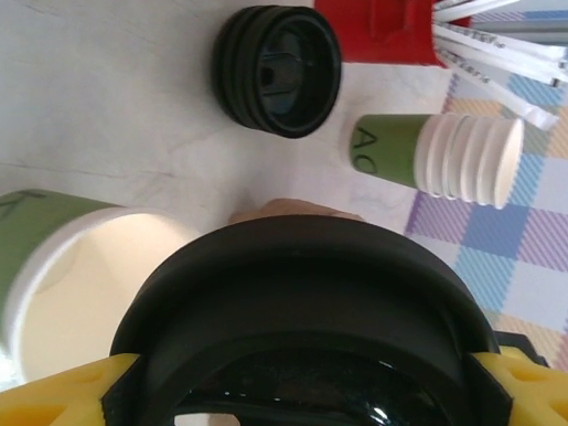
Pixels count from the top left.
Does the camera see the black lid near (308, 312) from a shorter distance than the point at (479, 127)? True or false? True
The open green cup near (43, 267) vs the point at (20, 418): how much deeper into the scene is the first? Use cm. 7.5 cm
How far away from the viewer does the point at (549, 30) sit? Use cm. 69.1 cm
